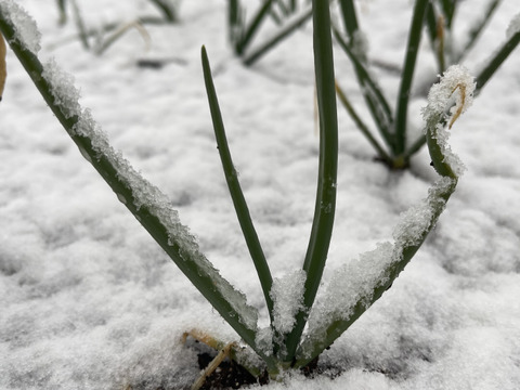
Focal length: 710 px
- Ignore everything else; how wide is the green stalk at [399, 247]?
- Just about 0.4 inches.
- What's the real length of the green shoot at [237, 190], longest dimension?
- Looks like 5.4 inches.
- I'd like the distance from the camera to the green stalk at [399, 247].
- Around 13.4 inches.
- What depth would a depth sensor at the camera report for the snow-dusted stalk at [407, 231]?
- Its depth is about 13.4 inches.
